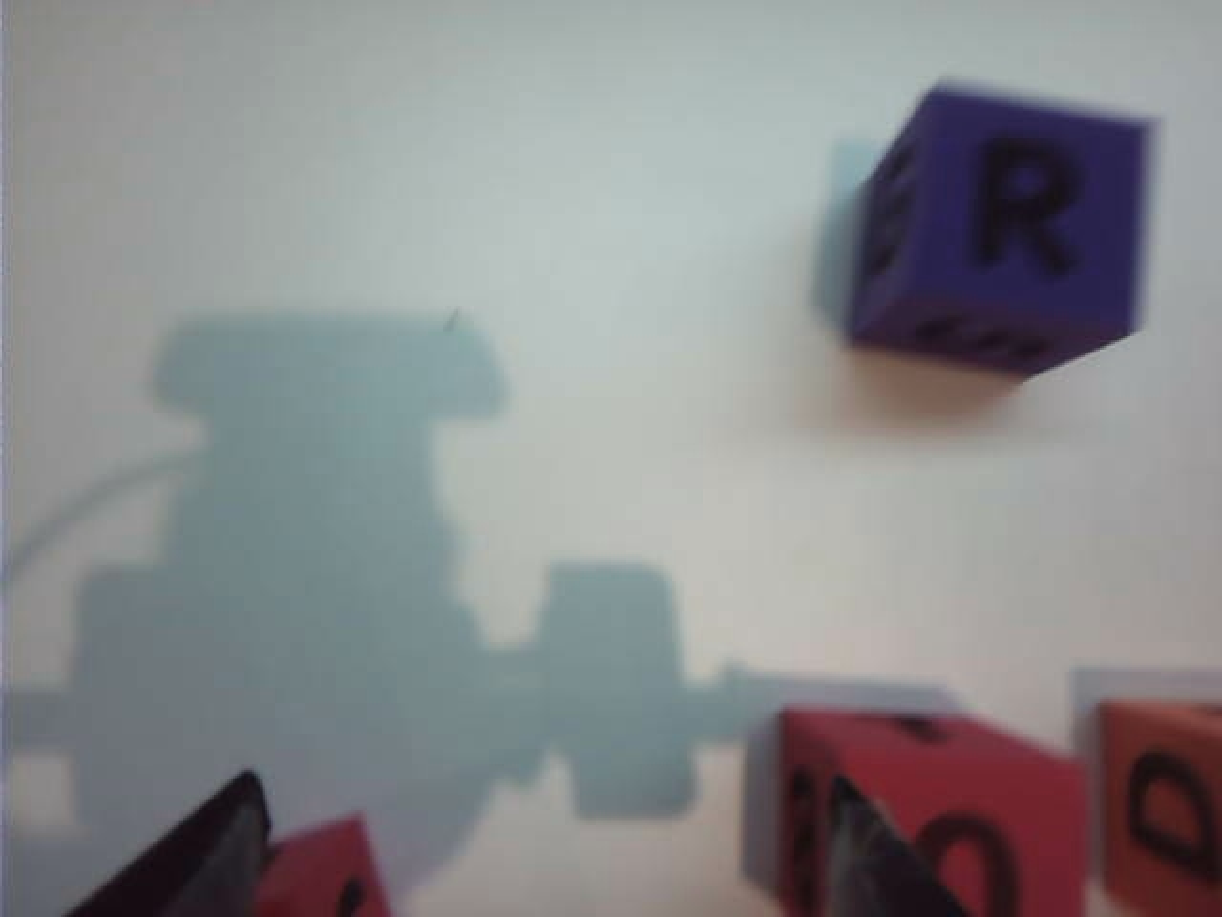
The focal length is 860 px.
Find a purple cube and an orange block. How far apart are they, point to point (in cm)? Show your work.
Purple cube: pixel (1003, 205), depth: about 18.7 cm
Orange block: pixel (1159, 746), depth: about 20.1 cm
Difference in the image plane: about 12.8 cm
Depth difference = 20.1 - 18.7 = 1.4 cm
Total distance = sqrt(difference in the image plane^2 + depth difference^2) = sqrt(12.8^2 + 1.4^2) = 12.9 cm
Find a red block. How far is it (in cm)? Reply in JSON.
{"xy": [986, 803], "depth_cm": 17.2}
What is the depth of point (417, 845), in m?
0.215
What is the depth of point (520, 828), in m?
0.216
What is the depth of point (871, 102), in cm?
24.4
